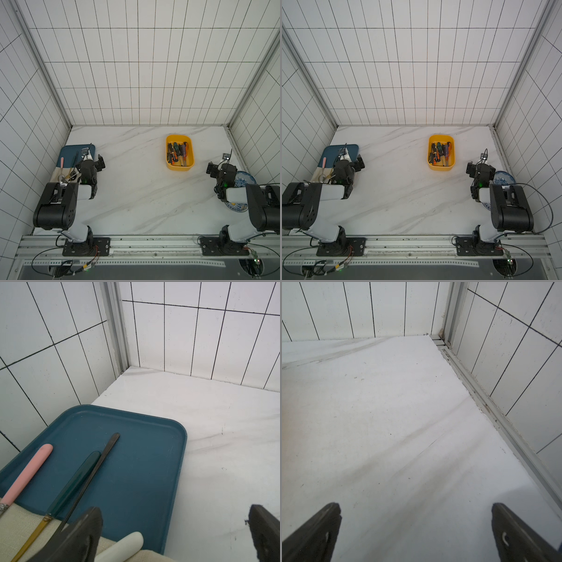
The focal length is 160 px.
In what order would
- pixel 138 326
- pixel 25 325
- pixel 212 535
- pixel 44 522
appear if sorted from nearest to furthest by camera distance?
pixel 212 535, pixel 44 522, pixel 25 325, pixel 138 326

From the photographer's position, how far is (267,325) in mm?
300

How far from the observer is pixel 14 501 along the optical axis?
0.221m

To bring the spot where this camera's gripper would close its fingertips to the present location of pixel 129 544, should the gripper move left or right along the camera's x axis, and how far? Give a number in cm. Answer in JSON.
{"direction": "left", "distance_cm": 2.8}

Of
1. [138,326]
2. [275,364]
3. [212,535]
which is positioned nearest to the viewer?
[212,535]

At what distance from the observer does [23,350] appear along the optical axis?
0.304 metres

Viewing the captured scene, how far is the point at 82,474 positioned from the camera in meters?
0.227

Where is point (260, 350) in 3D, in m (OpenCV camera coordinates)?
(0.287, -0.162, 0.329)

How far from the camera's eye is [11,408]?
11.91 inches

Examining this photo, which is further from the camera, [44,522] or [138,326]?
[138,326]

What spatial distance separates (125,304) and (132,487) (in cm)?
42.2

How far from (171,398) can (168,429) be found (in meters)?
0.096

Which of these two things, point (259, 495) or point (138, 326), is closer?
point (259, 495)

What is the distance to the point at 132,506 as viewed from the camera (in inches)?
7.69

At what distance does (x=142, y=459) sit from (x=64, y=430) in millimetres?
158

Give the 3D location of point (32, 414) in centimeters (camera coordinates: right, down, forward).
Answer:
(-19.2, -1.3, 32.8)

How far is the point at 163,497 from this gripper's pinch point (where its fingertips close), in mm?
112

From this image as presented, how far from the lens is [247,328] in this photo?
12.55 inches

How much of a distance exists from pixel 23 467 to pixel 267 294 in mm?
520

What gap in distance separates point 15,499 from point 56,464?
53 millimetres

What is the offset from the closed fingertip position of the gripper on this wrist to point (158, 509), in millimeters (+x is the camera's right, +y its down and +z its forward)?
(6, 49, 95)

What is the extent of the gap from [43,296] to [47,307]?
15 mm

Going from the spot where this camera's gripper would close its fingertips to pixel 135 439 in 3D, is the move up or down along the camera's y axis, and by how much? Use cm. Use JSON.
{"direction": "up", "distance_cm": 2.2}

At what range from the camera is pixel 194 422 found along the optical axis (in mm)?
282

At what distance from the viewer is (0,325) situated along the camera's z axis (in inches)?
10.76

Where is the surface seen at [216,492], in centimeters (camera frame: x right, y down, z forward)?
(10.1, 8.7, 19.1)
